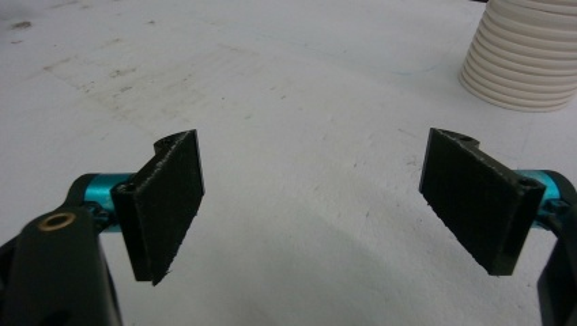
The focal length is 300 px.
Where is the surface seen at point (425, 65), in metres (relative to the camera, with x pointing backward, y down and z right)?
(-0.239, -0.079, 0.111)

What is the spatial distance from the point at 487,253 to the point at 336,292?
0.059 meters

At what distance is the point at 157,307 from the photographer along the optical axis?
114 millimetres

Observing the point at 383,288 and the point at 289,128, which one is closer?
the point at 383,288

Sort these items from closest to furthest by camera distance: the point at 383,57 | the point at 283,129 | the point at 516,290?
the point at 516,290, the point at 283,129, the point at 383,57

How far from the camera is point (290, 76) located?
0.766 feet

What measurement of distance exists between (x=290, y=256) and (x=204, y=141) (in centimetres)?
9.3

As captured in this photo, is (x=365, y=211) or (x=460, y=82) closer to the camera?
(x=365, y=211)

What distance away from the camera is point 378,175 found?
0.160 metres

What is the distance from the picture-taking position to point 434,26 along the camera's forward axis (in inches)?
11.41

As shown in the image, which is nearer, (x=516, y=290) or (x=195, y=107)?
(x=516, y=290)

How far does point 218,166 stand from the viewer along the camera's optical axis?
17.0 cm

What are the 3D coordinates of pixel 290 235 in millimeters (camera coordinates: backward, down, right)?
(-138, 34, 1)

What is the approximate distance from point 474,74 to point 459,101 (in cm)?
2.3

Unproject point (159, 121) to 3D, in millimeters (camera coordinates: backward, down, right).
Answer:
(-198, -28, -86)

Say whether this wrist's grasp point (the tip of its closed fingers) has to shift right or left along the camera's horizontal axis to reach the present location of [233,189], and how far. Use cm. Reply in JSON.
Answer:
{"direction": "left", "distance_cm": 3.8}

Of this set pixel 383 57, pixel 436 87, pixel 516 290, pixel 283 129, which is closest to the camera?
pixel 516 290

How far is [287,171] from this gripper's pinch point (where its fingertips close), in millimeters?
54

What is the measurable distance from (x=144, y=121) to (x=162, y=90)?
1.57 inches

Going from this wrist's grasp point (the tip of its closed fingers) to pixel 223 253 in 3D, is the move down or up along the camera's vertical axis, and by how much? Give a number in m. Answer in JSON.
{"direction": "down", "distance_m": 0.034}

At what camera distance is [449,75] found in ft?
0.746

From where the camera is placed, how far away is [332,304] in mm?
113

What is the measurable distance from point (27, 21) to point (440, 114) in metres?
0.471

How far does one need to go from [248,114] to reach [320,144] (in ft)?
0.182

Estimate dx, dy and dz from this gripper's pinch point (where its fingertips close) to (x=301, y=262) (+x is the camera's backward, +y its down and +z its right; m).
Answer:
(-0.015, 0.037, -0.003)

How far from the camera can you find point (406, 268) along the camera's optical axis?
12.4 cm

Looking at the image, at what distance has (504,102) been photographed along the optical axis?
0.643 ft
